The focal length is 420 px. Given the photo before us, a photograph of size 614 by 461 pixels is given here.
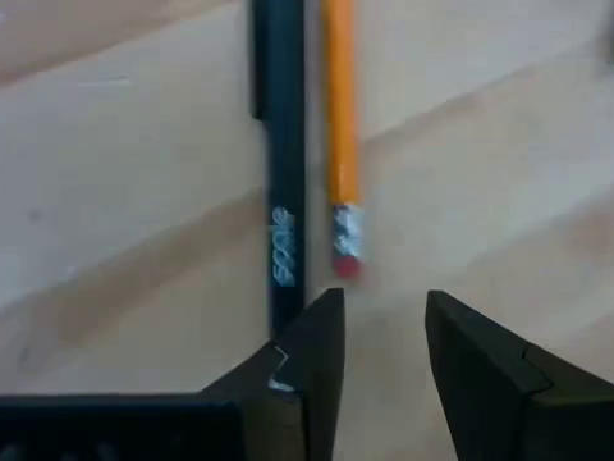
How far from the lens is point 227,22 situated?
0.347 ft

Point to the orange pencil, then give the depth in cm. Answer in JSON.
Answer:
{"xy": [343, 115], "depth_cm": 10.9}

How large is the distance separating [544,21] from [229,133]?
9.9 centimetres

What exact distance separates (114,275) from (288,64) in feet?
0.230

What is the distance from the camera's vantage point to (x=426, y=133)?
0.386ft

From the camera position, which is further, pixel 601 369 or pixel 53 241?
pixel 601 369

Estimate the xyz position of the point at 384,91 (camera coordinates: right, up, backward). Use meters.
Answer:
(0.022, 0.039, -0.114)

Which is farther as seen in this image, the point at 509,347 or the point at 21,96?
the point at 21,96

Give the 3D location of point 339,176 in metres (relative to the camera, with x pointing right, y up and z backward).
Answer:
(0.009, 0.015, -0.111)

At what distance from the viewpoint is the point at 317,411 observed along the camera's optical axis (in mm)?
67

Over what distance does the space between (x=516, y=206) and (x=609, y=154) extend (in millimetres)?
39

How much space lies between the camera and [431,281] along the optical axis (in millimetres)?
124

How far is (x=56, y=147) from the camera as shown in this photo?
0.344 feet

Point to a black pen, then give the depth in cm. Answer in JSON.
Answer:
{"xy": [280, 153], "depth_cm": 11.0}

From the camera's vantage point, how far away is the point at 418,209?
0.120 metres

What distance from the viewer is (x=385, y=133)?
11.6cm

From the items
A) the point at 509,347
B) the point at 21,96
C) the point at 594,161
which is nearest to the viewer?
the point at 509,347

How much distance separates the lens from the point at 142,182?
0.109m

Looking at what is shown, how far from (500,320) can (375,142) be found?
0.071 metres
